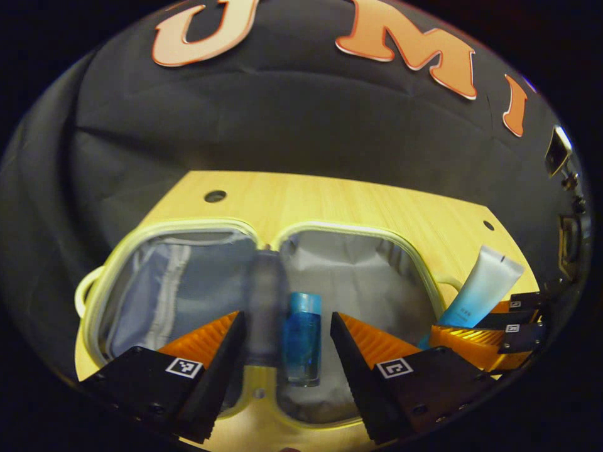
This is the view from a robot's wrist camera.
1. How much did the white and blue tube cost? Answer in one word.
Unknown
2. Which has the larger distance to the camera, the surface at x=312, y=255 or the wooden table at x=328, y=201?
The wooden table at x=328, y=201.
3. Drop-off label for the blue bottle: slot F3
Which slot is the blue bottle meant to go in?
The blue bottle is meant to go in slot F3.
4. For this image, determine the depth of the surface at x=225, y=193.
48.9 cm.
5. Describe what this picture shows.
A gripper with black and orange fingers is over an open pouch on a light wooden surface, with a blue bottle between the fingers, a white and blue tube to the right, and large letters on a dark backdrop behind.
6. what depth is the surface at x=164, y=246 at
26.2 cm.
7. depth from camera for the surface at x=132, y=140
38.2 cm.
